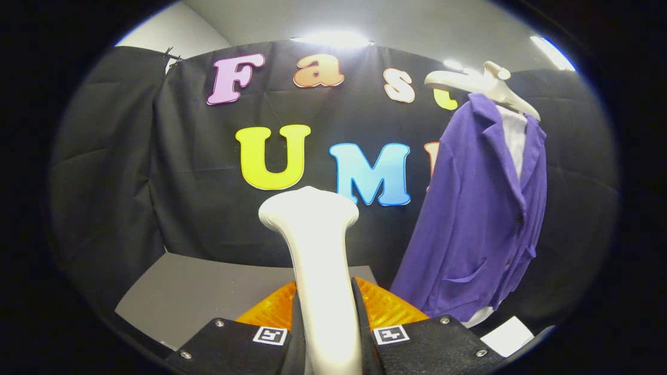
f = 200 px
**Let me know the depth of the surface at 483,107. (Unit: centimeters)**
25.4 cm from the camera.

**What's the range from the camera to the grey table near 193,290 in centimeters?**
I'd estimate 25.9 cm.

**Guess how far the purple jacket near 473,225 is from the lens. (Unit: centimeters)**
About 28.5 cm from the camera.

